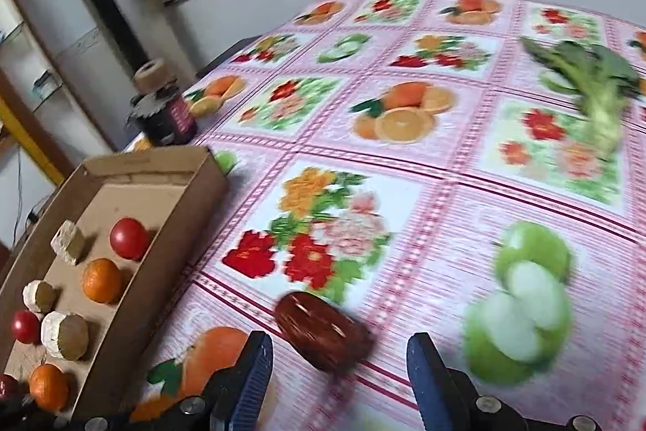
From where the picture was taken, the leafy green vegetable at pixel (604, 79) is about 7.3 inches away.
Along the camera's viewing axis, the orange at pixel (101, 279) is 7.6 inches out.
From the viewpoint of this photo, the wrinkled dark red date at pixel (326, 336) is 5.5 inches away.
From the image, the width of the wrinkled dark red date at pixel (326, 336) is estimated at 1.0 inches.
